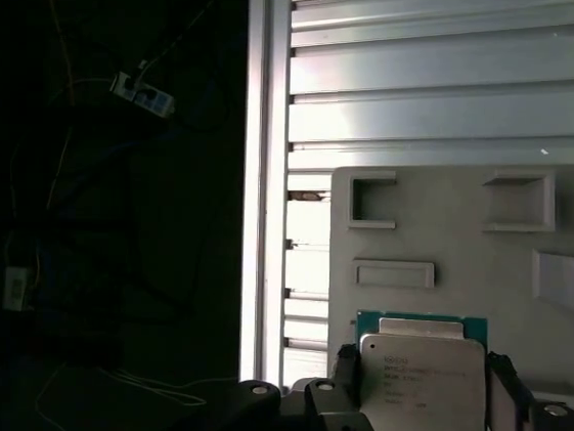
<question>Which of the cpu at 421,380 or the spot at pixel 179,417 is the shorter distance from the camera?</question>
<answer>The cpu at 421,380 is closest.</answer>
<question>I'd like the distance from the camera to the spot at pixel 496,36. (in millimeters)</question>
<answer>The camera is 298mm from the spot at pixel 496,36.</answer>
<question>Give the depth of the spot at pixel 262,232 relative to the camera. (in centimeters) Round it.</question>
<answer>Close to 33cm.</answer>
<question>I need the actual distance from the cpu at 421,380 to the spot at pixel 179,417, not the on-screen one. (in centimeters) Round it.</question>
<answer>122cm or so.</answer>
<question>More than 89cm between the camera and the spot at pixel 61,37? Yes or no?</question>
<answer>Yes.</answer>
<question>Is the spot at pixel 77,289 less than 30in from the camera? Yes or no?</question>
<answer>No.</answer>
